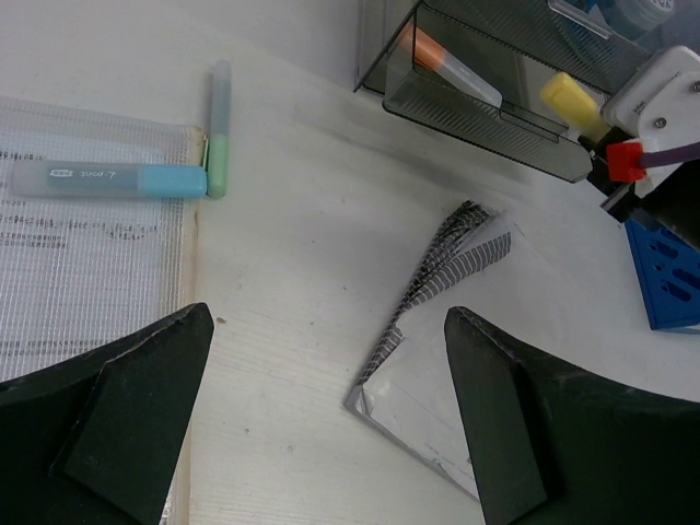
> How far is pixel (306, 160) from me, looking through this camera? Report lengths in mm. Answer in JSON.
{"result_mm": 384}
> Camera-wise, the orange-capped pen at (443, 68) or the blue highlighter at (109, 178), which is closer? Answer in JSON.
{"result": "blue highlighter"}
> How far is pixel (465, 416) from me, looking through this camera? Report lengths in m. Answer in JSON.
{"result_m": 0.127}
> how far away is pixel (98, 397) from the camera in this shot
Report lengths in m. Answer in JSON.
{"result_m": 0.083}
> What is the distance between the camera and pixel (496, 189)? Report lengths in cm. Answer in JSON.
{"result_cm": 48.0}
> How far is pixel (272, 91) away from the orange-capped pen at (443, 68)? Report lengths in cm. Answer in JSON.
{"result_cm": 15.7}
